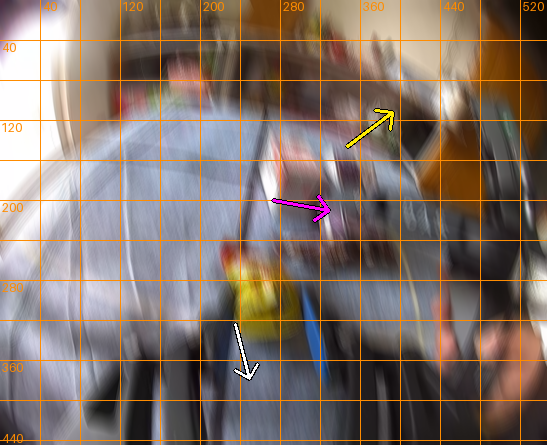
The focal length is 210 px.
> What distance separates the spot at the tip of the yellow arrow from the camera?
794 millimetres
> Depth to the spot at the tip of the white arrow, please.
102 millimetres
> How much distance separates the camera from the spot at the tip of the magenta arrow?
176 millimetres
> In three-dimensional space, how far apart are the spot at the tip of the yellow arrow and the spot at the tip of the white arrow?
1187 millimetres
